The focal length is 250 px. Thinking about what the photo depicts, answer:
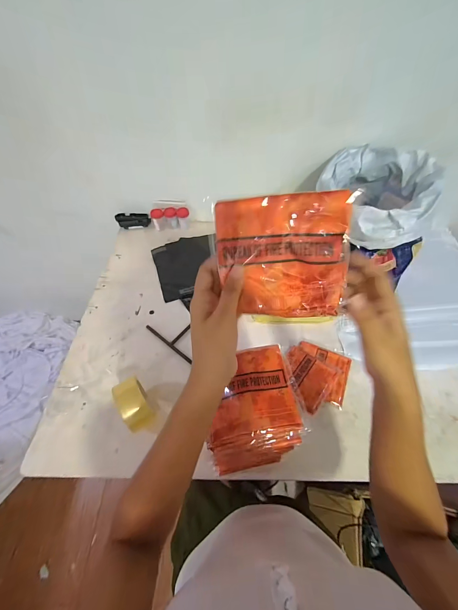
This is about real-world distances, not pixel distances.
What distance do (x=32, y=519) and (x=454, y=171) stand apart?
7.781ft

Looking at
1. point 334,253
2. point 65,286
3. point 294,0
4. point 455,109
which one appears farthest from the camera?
point 65,286

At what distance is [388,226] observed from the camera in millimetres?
567

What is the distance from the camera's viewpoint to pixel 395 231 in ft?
1.835

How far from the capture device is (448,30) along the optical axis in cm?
91.8

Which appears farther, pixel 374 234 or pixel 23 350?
pixel 23 350

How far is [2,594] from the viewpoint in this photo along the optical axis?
1.029 m

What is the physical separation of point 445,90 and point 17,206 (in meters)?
2.167

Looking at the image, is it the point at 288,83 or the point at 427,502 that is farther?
the point at 288,83

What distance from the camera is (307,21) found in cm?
53.7

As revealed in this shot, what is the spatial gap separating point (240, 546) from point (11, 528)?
1408 mm

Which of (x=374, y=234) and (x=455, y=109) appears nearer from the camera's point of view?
(x=374, y=234)

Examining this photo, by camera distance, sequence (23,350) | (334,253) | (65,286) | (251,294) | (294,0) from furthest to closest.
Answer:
(65,286)
(23,350)
(294,0)
(251,294)
(334,253)

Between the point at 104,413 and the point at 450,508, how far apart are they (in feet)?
3.502

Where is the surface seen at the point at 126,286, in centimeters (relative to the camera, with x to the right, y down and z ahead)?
(-31.7, -5.8, 78.4)

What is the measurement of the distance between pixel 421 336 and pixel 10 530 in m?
1.782

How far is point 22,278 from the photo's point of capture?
5.213 feet

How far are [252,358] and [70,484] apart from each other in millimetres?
1337

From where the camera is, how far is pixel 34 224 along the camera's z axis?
1539 mm

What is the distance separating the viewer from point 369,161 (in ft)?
2.300

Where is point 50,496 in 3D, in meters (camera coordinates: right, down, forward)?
(-0.800, 0.860, 1.152)

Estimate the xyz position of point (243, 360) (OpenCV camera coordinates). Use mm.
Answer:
(23, 85, 386)

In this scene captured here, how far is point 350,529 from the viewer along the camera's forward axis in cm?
73.2
